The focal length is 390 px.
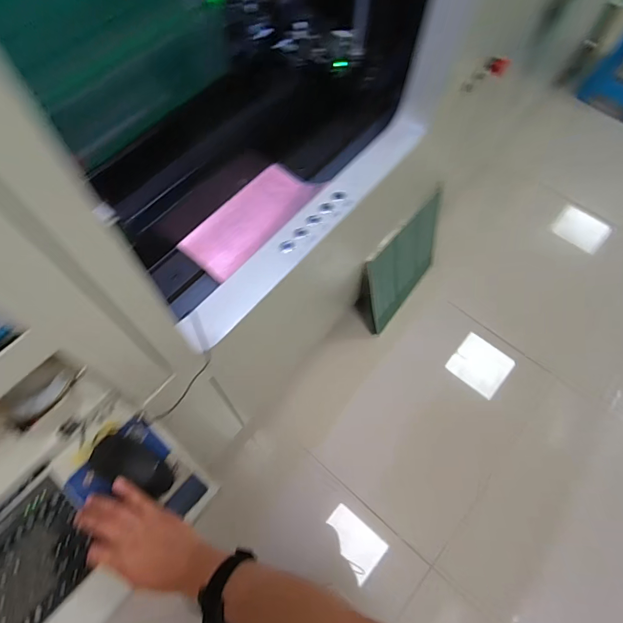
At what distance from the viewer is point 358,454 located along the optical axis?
1612 millimetres

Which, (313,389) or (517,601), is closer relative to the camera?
(517,601)

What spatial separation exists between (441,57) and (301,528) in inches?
64.92

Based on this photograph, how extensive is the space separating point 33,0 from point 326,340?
138.1 cm

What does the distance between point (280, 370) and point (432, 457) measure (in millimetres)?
740

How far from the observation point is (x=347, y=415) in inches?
65.13

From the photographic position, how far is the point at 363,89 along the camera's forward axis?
99.1 centimetres

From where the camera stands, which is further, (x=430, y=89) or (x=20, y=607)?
(x=430, y=89)

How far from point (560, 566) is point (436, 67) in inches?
62.42

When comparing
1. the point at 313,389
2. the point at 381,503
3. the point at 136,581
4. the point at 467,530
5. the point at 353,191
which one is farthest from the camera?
the point at 313,389

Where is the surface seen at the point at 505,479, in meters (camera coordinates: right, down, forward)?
(0.646, 0.564, 1.301)

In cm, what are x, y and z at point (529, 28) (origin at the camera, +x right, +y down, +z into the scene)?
(60.6, -78.4, 115.0)

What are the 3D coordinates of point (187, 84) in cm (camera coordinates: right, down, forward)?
(-25.9, -46.8, 82.1)

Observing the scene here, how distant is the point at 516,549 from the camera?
46.09 inches

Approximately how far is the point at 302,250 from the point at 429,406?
1.052 metres

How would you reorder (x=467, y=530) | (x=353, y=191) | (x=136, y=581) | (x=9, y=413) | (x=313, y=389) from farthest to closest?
(x=313, y=389) → (x=467, y=530) → (x=353, y=191) → (x=9, y=413) → (x=136, y=581)

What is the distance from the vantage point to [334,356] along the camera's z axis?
1.696m

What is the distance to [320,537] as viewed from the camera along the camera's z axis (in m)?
1.606

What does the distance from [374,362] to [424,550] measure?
68.9cm

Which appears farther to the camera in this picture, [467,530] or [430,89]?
[467,530]

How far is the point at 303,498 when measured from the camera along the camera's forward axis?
1.633m

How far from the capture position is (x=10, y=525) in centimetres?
47.3

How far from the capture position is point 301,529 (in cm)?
160.3
